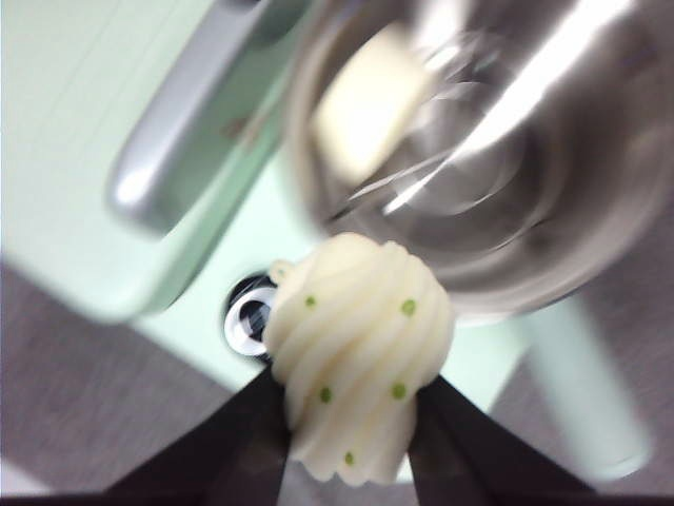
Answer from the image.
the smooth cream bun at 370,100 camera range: 19.7 cm.
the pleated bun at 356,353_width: 4.0 cm.
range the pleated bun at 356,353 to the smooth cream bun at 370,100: 12.8 cm.
